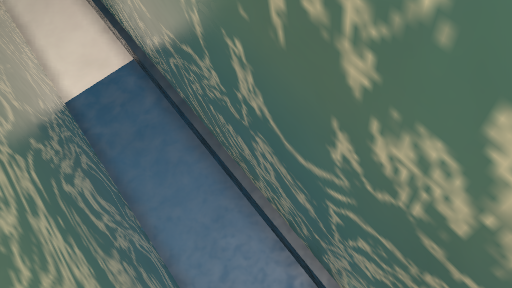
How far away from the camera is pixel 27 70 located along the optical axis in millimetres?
988

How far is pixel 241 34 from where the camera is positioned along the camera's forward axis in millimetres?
368

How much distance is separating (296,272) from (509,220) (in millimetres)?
727

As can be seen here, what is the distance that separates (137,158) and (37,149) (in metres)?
0.480

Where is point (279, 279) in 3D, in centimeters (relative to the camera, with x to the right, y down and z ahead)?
(4.9, 28.3, 89.1)

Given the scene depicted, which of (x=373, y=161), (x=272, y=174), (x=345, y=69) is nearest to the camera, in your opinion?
(x=345, y=69)

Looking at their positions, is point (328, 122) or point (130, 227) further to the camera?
point (130, 227)

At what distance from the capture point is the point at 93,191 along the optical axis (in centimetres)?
75.9

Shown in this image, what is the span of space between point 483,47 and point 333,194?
0.292 m

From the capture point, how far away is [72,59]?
50.55 inches

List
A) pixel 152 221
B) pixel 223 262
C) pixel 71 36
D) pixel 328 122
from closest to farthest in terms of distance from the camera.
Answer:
pixel 328 122 < pixel 223 262 < pixel 152 221 < pixel 71 36

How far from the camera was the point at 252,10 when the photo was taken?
1.031ft

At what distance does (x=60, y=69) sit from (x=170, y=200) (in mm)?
582

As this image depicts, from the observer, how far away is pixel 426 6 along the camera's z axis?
0.165 metres

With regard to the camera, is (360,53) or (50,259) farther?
(50,259)

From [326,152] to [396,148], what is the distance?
0.116m

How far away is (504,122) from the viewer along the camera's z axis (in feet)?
0.550

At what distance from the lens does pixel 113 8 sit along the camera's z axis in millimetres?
1068

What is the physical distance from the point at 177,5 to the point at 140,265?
432mm

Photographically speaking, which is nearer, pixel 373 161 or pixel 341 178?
pixel 373 161

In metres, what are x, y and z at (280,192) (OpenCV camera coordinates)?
(0.039, 0.077, 0.681)

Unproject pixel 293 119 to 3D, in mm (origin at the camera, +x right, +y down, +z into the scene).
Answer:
(34, -23, 392)

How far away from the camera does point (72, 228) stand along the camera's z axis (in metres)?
0.506
